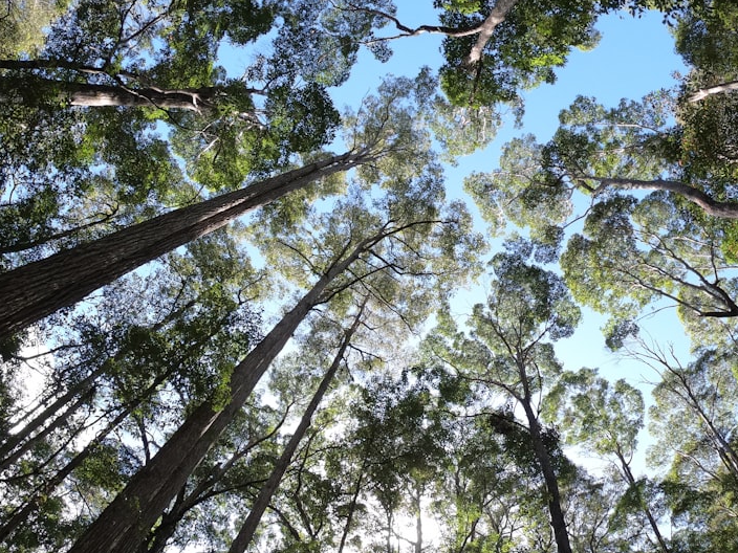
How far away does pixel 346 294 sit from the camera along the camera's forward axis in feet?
48.1

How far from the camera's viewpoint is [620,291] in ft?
44.2

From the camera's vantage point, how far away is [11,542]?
8.62m

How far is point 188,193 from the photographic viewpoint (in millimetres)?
11807

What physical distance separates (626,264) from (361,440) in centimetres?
931

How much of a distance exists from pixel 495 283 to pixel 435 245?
2.31m

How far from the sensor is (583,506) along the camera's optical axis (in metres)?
15.5

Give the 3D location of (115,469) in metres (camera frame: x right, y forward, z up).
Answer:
(-4.32, 8.77, -3.34)

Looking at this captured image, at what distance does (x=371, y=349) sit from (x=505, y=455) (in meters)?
5.47

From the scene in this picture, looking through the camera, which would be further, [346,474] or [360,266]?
[360,266]

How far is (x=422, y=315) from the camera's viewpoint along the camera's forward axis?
15.6 metres

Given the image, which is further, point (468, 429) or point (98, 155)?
point (468, 429)

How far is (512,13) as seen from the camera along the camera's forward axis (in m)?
8.89

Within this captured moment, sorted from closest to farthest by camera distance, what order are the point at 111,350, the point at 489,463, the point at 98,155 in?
1. the point at 111,350
2. the point at 98,155
3. the point at 489,463

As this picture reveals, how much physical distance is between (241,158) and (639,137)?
34.2 ft

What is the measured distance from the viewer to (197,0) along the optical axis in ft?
27.6

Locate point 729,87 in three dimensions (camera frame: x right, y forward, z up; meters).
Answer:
(6.87, 8.07, 3.61)

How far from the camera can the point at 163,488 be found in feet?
19.8

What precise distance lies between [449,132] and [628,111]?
16.3ft

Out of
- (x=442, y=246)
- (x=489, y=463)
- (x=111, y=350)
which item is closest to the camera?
(x=111, y=350)

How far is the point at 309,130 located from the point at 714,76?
825 centimetres

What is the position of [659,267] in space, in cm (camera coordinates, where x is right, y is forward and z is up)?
(869, 1300, 27)

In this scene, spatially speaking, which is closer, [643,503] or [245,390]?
[245,390]
